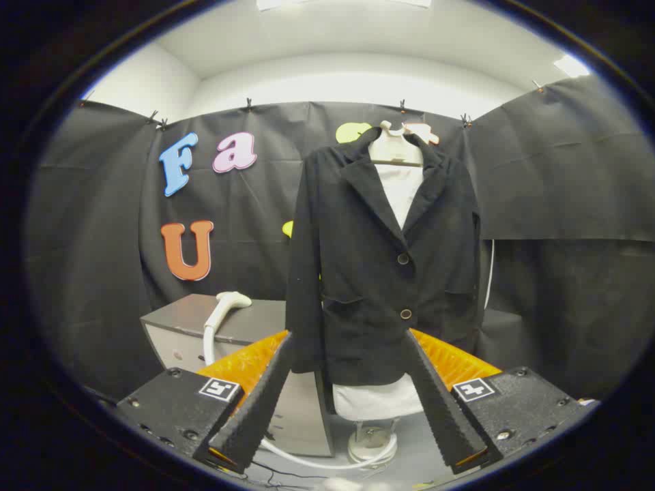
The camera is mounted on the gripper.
Is it pixel (x=495, y=110) or the grey cabinet seen at (x=183, y=324) that's closer to the camera?
The grey cabinet seen at (x=183, y=324) is nearer the lens.
Which is further off, pixel (x=324, y=238) or the point seen at (x=225, y=305)?
The point seen at (x=225, y=305) is the more distant one.
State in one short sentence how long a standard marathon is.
A standard marathon is about 42.2 kilometres long.
Less than 40 cm from the camera: is that where pixel (x=517, y=146) is? Yes or no?
No
How far is the black jacket seen at (x=381, y=266) from where the picture was taken? [cm]
Estimated at 40.8 cm.
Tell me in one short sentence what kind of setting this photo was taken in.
It is an indoor space with pale walls, partly enclosed by dark hanging fabric.
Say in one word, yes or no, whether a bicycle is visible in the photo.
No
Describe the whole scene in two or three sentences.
A black jacket with buttons hangs upright in the middle of the view, with something white showing beneath it. Behind it are dark curtains with colorful letters attached, and a grey cabinet with a white, hose-connected handheld device on top stands to the left. Two black and orange gripper jaws reach in from the bottom.
